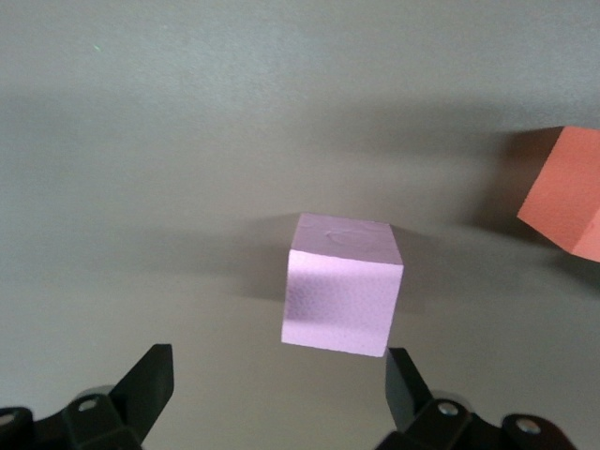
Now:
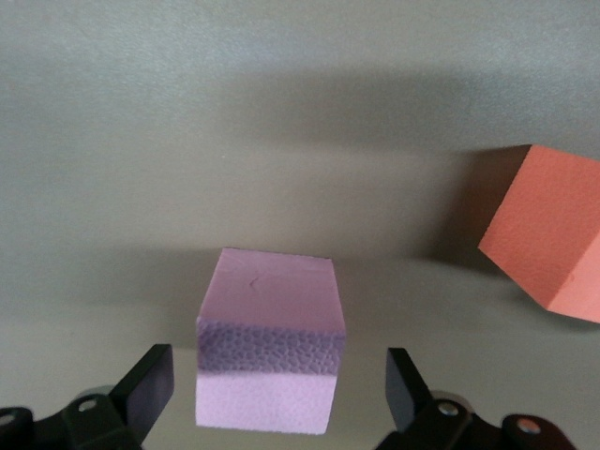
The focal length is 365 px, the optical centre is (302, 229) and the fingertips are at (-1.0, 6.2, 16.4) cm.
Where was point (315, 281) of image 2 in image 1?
[377, 236]
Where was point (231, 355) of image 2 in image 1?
[313, 282]
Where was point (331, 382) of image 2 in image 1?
[390, 309]
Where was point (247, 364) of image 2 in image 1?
[325, 290]
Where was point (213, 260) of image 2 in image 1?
[293, 221]
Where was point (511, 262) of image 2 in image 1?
[543, 223]
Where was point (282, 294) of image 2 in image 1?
[352, 242]
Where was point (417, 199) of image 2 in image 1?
[462, 173]
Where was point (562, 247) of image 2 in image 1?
[586, 203]
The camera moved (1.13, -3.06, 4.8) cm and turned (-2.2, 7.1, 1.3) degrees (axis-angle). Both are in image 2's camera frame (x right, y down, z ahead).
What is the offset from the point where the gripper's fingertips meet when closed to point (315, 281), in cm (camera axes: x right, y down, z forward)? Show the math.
Same point in image 1: (377, 236)
Lens distortion: small
Without the rotation = (377, 236) rotated by (2.2, -7.1, -1.3) degrees = (331, 221)
Disparity in y = 221 - 281 = -60 px
Pixels from centre = 221 - 229 = -8 px
Depth = (focal length * move down - pixels from centre * move ahead) / disparity = (365 * (-3.06) - (-8) * 4.8) / (-60) = (-1116.9 - (-38.4)) / (-60) = -1078.5 / (-60) = 18.0 cm
Right of the camera = (x - centre x) * depth / focal length = (315 - 302) * 18.0 / 365 = 0.6 cm
Down from the camera = (y - centre y) * depth / focal length = (281 - 229) * 18.0 / 365 = 2.6 cm
Offset = (right, down, depth) - fingertips = (0.6, 2.6, 18.0) - (-1.0, 6.2, 16.4) = (1.6, -3.6, 1.6) cm
Would closing now pinch that exact spot? no
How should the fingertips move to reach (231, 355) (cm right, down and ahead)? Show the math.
Same point in image 1: (313, 282)
Lens distortion: small
Without the rotation = (313, 282) rotated by (2.2, -7.1, -1.3) degrees = (269, 268)
Disparity in y = 268 - 355 = -87 px
Pixels from centre = 268 - 229 = 39 px
Depth = (focal length * move down - pixels from centre * move ahead) / disparity = (365 * (-3.06) - 39 * 4.8) / (-87) = (-1116.9 - 187.2) / (-87) = -1304.1 / (-87) = 15.0 cm
Right of the camera = (x - centre x) * depth / focal length = (231 - 302) * 15.0 / 365 = -2.9 cm
Down from the camera = (y - centre y) * depth / focal length = (355 - 229) * 15.0 / 365 = 5.2 cm
Offset = (right, down, depth) - fingertips = (-2.9, 5.2, 15.0) - (-1.0, 6.2, 16.4) = (-1.9, -1.0, -1.4) cm
Would closing now pinch that exact spot? maybe
